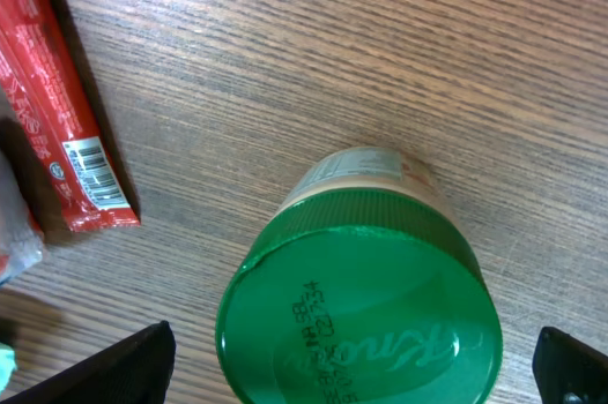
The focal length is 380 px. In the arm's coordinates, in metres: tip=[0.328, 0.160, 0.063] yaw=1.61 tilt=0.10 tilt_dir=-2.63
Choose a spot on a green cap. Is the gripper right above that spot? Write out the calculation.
Green cap: at (358, 329)
Going straight down, the gripper lands at: (352, 344)
Gap right in the image: about 0.003 m
Gap up in the image: about 0.014 m
Image right, in the arm's axes = (cos(yaw), sin(yaw)) = (cos(1.61), sin(1.61)) = (-0.039, 0.999)
Image up, in the arm's axes = (-sin(yaw), cos(yaw)) = (-0.999, -0.039)
Move = gap right * image right + gap up * image up = 0.003 * (-0.039, 0.999) + 0.014 * (-0.999, -0.039) = (-0.014, 0.002) m
Goal = tip + move = (0.328, 0.160) + (-0.014, 0.002) = (0.314, 0.162) m
Distance to move = sqrt((-0.014)^2 + 0.002^2) = 0.014 m
Lined up (within 0.02 m)? 0.014 < 0.02, so yes
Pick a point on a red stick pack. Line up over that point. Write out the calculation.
Red stick pack: at (29, 59)
Going straight down, the gripper lands at: (352, 344)
Gap right in the image: about -0.124 m
Gap up in the image: about 0.070 m
Image right, in the arm's axes = (cos(yaw), sin(yaw)) = (cos(1.61), sin(1.61)) = (-0.039, 0.999)
Image up, in the arm's axes = (-sin(yaw), cos(yaw)) = (-0.999, -0.039)
Move = gap right * image right + gap up * image up = -0.124 * (-0.039, 0.999) + 0.070 * (-0.999, -0.039) = (-0.065, -0.127) m
Goal = tip + move = (0.328, 0.160) + (-0.065, -0.127) = (0.263, 0.033) m
Distance to move = sqrt((-0.065)^2 + (-0.127)^2) = 0.143 m
Already lined up (within 0.02 m)? 0.143 >= 0.02, so no
